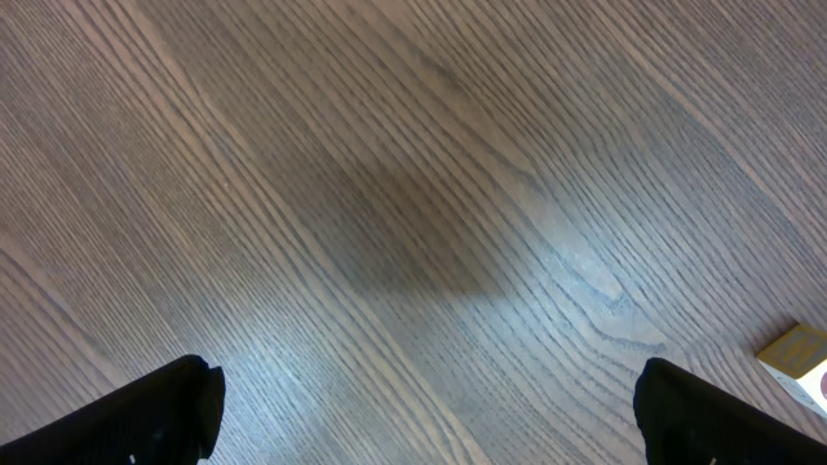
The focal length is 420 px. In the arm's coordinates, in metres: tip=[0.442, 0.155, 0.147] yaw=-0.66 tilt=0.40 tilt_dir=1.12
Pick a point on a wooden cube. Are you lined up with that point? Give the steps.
Wooden cube: at (794, 359)
Where the gripper would land: (437, 276)
Gap right in the image: about 0.182 m
Gap up in the image: about -0.034 m
Image right, in the arm's axes = (cos(yaw), sin(yaw)) = (cos(-0.66), sin(-0.66)) = (0.790, -0.613)
Image up, in the arm's axes = (-sin(yaw), cos(yaw)) = (0.613, 0.790)
Move = gap right * image right + gap up * image up = 0.182 * (0.790, -0.613) + (-0.034) * (0.613, 0.790) = (0.123, -0.138) m
New position = tip + move = (0.442, 0.155) + (0.123, -0.138) = (0.565, 0.017) m
Distance to move = sqrt(0.123^2 + (-0.138)^2) = 0.185 m
Lined up (within 0.02 m)? 0.185 >= 0.02, so no
